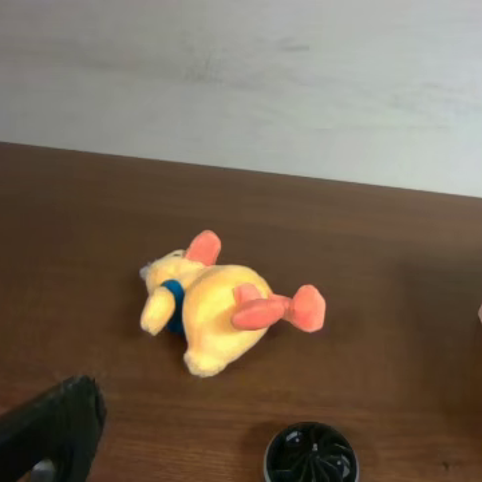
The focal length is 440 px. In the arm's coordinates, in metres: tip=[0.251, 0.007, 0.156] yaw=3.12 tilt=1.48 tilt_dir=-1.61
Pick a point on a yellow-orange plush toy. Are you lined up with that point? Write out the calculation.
Yellow-orange plush toy: at (216, 303)
Going straight down, the gripper lands: below the picture
Offset right in the picture ≈ -0.048 m
Offset up in the picture ≈ 0.166 m
Picture right, in the arm's axes = (cos(yaw), sin(yaw)) = (cos(3.12), sin(3.12)) = (-1.000, 0.022)
Picture up, in the arm's axes = (-sin(yaw), cos(yaw)) = (-0.022, -1.000)
Move = offset right × picture right + offset up × picture up = -0.048 × (-1.000, 0.022) + 0.166 × (-0.022, -1.000) = (0.044, -0.167) m
Goal = tip + move = (0.251, 0.007) + (0.044, -0.167) = (0.295, -0.160) m
Distance to move = √(0.044² + (-0.167)²) = 0.173 m
Lined up (within 0.02 m)? 0.173 ≥ 0.02, so no
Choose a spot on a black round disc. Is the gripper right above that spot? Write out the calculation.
Black round disc: at (311, 455)
Going straight down, the gripper lands: below the picture
Offset right in the picture ≈ 0.020 m
Offset up in the picture ≈ 0.079 m
Picture right, in the arm's axes = (cos(yaw), sin(yaw)) = (cos(3.12), sin(3.12)) = (-1.000, 0.022)
Picture up, in the arm's axes = (-sin(yaw), cos(yaw)) = (-0.022, -1.000)
Move = offset right × picture right + offset up × picture up = 0.020 × (-1.000, 0.022) + 0.079 × (-0.022, -1.000) = (-0.022, -0.079) m
Goal = tip + move = (0.251, 0.007) + (-0.022, -0.079) = (0.229, -0.072) m
Distance to move = √((-0.022)² + (-0.079)²) = 0.082 m
Lined up (within 0.02 m)? 0.082 ≥ 0.02, so no
